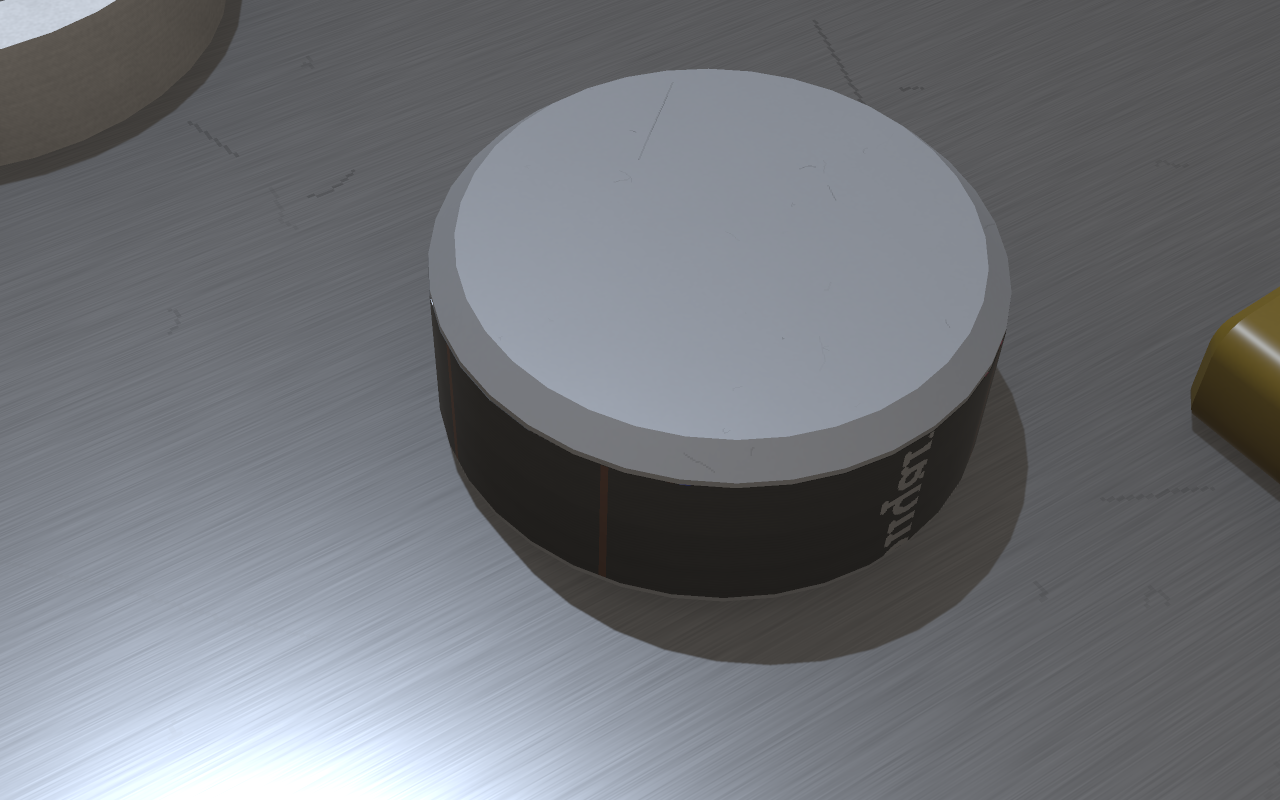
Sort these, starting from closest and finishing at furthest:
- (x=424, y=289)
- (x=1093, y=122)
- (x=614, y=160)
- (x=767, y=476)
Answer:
(x=767, y=476)
(x=614, y=160)
(x=424, y=289)
(x=1093, y=122)

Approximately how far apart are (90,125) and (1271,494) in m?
0.21

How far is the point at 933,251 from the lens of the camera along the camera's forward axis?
0.25 metres

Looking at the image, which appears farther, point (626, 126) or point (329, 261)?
point (329, 261)

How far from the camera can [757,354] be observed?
0.23 m

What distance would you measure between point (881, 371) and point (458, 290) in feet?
0.20

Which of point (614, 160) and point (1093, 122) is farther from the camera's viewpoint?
point (1093, 122)

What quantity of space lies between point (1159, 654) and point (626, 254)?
9.5 centimetres

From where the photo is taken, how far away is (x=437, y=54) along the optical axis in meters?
0.33

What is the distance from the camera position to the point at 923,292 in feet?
0.79

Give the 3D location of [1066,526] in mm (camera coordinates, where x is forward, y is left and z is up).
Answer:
(258, -64, -19)

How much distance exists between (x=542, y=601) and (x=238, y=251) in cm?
8.9

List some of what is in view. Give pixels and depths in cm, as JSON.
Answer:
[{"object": "can", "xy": [714, 331], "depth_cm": 23.4}]

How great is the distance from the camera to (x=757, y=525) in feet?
0.75

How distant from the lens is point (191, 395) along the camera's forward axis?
0.885ft

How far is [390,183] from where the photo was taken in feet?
1.00

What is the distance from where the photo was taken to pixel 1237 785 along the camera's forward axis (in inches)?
9.04

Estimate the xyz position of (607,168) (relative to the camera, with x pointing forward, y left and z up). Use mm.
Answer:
(256, 5, 35)
